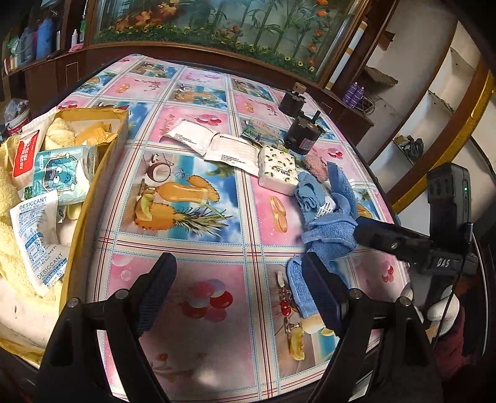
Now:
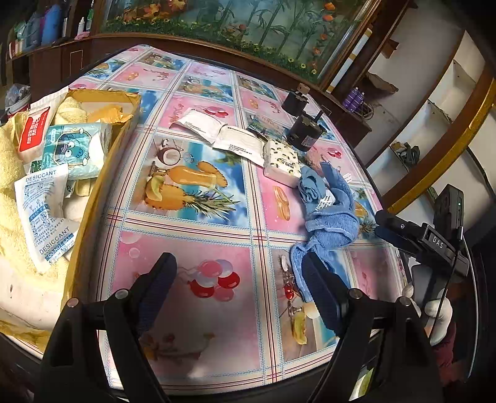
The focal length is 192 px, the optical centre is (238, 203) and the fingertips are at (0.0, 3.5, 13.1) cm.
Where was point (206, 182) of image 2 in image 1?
[197, 197]
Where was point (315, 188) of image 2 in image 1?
[313, 196]
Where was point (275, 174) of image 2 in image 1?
[271, 183]
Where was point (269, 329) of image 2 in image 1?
[264, 346]
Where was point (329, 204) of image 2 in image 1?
[329, 212]
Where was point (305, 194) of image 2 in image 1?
[303, 203]
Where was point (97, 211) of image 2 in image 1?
[87, 235]
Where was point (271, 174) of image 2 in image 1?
[266, 183]
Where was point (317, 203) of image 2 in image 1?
[316, 212]
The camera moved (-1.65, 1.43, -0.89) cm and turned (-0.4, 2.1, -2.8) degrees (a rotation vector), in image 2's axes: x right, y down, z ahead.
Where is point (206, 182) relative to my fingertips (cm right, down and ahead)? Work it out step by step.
In image 1: (197, 197)
Lens distortion: small
Without the rotation = (197, 197) rotated by (0.4, -2.1, 2.8) degrees = (190, 193)
Parallax in x = 190 − 206 = -16 px
Pixels from centre = 190 − 238 = -48 px
Depth = (focal length × move right − pixels from centre × move ahead) / parallax = (192 × (-1.65) − (-48) × (-0.89)) / (-16) = (-316.8 − 42.72) / (-16) = -359.52 / (-16) = 22.5 cm
Right of the camera = (x − centre x) × depth / focal length = (206 − 238) × 22.5 / 192 = -3.8 cm
Down from the camera = (y − centre y) × depth / focal length = (182 − 203) × 22.5 / 192 = -2.5 cm
From the fingertips = (right, down, depth) − fingertips = (-3.8, -2.5, 22.5) − (0.0, 3.5, 13.1) = (-3.8, -6.0, 9.4) cm
Between the fingers? no
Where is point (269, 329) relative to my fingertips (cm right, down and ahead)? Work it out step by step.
In image 1: (264, 346)
Lens distortion: too large to triangulate
Depth ≈ 14.8 cm
Right of the camera ≈ 2.9 cm
Down from the camera ≈ 11.7 cm
From the fingertips = (right, down, depth) − fingertips = (2.9, 11.7, 14.8) − (0.0, 3.5, 13.1) = (2.9, 8.2, 1.7) cm
Between the fingers? no
